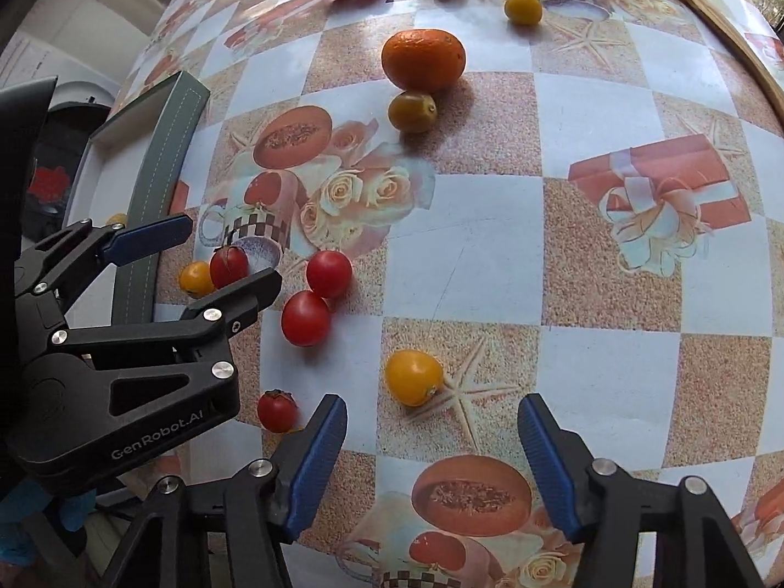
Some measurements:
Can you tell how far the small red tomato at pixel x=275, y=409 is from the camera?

135 millimetres

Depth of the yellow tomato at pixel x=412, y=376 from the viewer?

123 millimetres

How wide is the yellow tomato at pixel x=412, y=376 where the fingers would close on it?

22 millimetres

